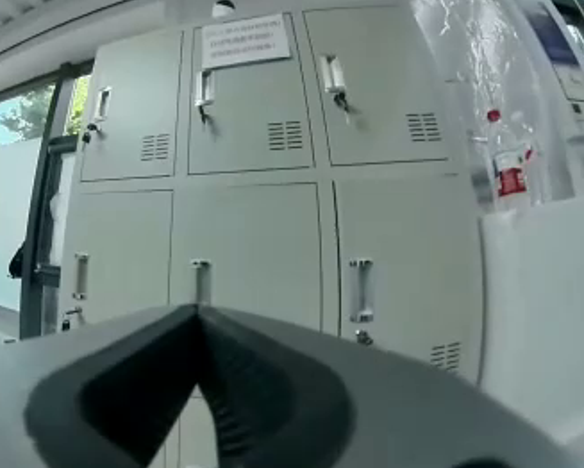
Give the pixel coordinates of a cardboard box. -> no cardboard box visible
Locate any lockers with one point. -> x=259, y=159
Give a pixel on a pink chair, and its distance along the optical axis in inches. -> not in view
